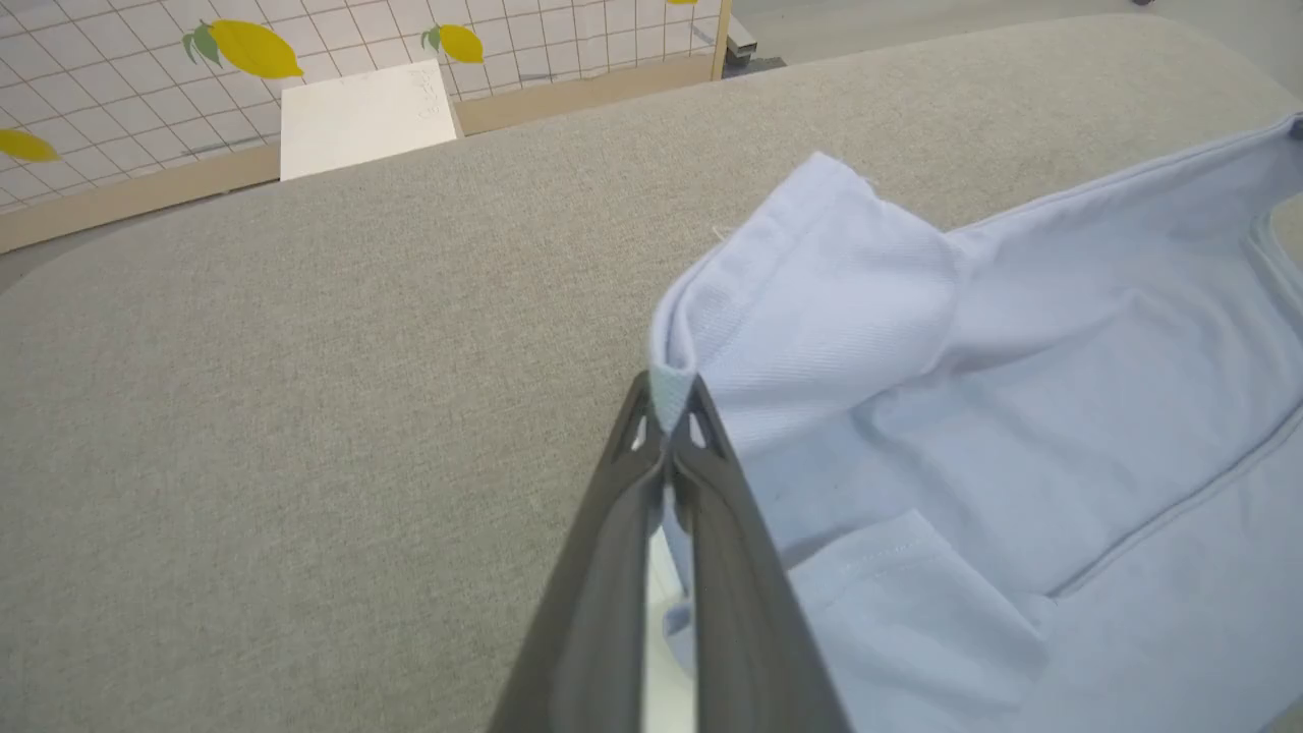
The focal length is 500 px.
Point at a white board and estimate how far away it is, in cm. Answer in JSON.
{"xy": [366, 112], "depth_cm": 65.9}
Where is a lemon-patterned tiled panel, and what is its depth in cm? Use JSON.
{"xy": [122, 62], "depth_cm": 57.0}
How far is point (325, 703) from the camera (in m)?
0.18
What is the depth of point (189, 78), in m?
0.62
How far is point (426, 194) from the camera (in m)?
0.30
